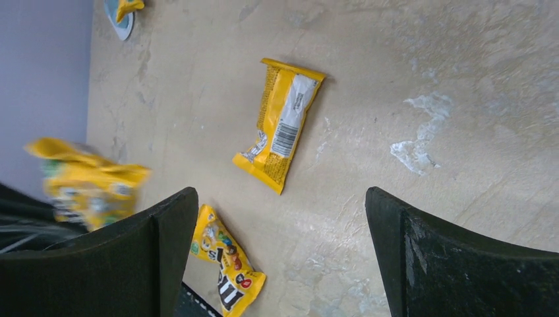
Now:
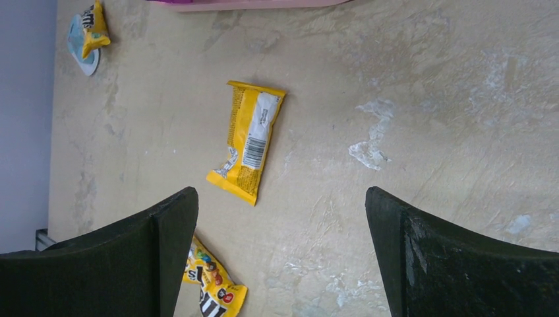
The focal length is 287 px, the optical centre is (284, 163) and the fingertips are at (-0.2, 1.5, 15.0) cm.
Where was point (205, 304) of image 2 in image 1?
[224, 286]
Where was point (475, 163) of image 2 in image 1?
[548, 183]
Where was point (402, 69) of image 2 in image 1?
[468, 59]
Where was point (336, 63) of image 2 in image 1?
[387, 47]
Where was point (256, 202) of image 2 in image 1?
[282, 191]
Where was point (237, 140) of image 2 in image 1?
[267, 125]
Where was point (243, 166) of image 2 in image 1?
[271, 153]
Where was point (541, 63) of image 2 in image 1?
out of view
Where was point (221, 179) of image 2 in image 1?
[247, 163]
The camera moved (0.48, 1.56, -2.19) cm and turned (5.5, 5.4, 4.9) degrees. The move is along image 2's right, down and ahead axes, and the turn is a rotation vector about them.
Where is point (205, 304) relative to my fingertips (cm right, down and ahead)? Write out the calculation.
Same point in image 1: (224, 286)
Lens distortion: small
With the camera's turn undone = (224, 286) rotated by (-5.5, -5.4, -4.9) degrees = (204, 330)
Disparity in y = 330 - 304 = 26 px
Pixels from centre = 330 - 163 = 167 px
Depth = (focal length * move down - pixels from centre * move ahead) / disparity = (287 * 1.56 - 167 * (-2.19)) / 26 = (447.72 - (-365.73)) / 26 = 813.45 / 26 = 31.3 cm
Right of the camera = (x - centre x) * depth / focal length = (205 - 284) * 31.3 / 287 = -8.6 cm
Down from the camera = (y - centre y) * depth / focal length = (304 - 163) * 31.3 / 287 = 15.4 cm
From the fingertips = (right, down, depth) - fingertips = (-8.6, 15.4, 31.3) - (-0.2, 1.5, 15.0) = (-8.4, 13.9, 16.3) cm
Between the fingers? no
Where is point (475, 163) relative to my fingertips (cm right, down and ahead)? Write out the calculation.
Same point in image 1: (548, 183)
Lens distortion: small
With the camera's turn undone = (548, 183) rotated by (-5.5, -5.4, -4.9) degrees = (505, 188)
Disparity in x = 505 - 475 = 30 px
Pixels from centre = 505 - 284 = 221 px
Depth = (focal length * move right - pixels from centre * move ahead) / disparity = (287 * 0.48 - 221 * (-2.19)) / 30 = (137.76 - (-483.99)) / 30 = 621.75 / 30 = 20.7 cm
Right of the camera = (x - centre x) * depth / focal length = (475 - 284) * 20.7 / 287 = 13.8 cm
Down from the camera = (y - centre y) * depth / focal length = (163 - 163) * 20.7 / 287 = 0.0 cm
From the fingertips = (right, down, depth) - fingertips = (13.8, 0.0, 20.7) - (-0.2, 1.5, 15.0) = (14.0, -1.5, 5.7) cm
Between the fingers? no
